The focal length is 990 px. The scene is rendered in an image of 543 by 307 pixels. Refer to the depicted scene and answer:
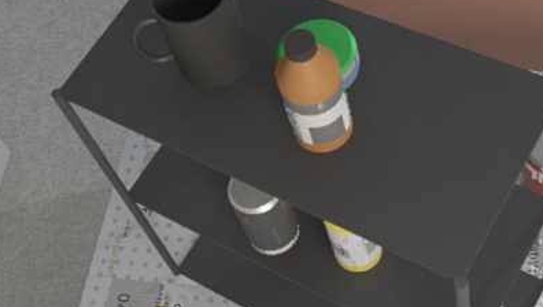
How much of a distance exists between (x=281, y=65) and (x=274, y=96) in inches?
5.15

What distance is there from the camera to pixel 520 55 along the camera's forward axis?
2042 millimetres

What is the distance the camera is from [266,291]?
1497 mm

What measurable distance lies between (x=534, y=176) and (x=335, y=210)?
54.0 centimetres

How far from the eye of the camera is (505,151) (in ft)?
3.186

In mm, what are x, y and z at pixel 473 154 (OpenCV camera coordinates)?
(198, 1, 976)

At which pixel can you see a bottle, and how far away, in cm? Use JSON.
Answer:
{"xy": [313, 92], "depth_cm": 92.0}

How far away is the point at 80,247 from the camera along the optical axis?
8.516ft

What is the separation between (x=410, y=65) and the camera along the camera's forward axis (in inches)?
41.05

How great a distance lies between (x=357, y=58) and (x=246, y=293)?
1.890ft

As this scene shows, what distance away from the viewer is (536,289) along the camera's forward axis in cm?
142.0

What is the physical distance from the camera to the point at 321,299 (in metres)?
1.474

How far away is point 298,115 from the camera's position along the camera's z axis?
95.8 cm

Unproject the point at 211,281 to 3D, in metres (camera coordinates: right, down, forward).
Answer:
(-0.092, 0.196, 1.522)

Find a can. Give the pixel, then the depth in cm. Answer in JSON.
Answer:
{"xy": [263, 218], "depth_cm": 115.6}
